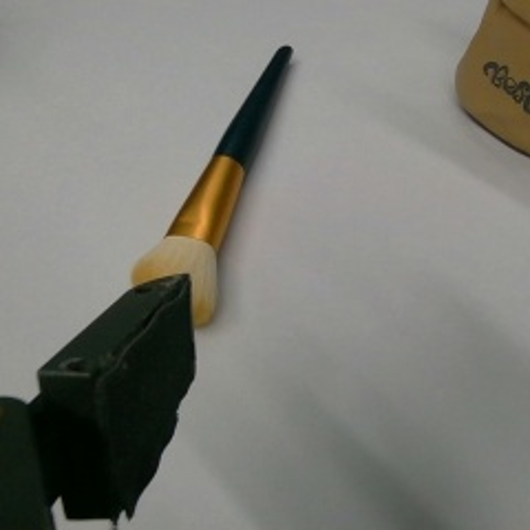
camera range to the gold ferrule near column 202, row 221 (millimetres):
195
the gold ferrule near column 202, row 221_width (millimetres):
19
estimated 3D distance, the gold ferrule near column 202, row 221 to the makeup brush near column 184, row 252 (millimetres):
18
